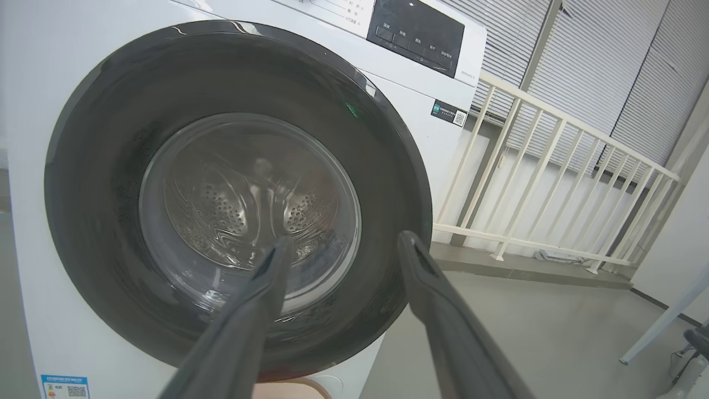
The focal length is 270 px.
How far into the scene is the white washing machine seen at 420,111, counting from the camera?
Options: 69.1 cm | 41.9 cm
41.9 cm

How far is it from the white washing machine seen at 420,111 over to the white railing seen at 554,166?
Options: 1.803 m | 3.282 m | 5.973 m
1.803 m

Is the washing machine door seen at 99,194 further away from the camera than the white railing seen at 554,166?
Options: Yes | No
No

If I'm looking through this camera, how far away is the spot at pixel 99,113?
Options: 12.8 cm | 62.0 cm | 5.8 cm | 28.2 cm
28.2 cm

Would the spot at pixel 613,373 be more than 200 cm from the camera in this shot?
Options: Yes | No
No

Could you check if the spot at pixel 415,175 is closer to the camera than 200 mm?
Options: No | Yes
No

